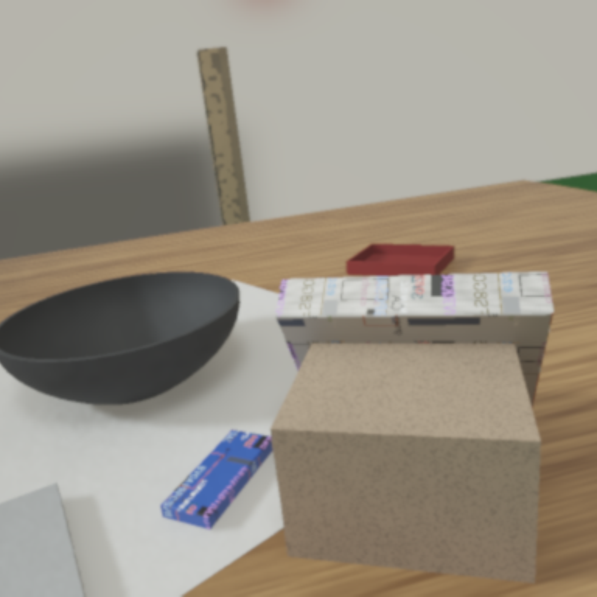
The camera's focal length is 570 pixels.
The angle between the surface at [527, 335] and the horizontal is 58 degrees.
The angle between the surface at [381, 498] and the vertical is 0 degrees.
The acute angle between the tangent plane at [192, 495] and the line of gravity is 90 degrees.
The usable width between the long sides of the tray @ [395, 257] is 6.5cm.
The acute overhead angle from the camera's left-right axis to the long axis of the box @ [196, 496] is 66 degrees.
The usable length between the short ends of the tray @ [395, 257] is 8.5cm.
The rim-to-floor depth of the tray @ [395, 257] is 1.2cm.
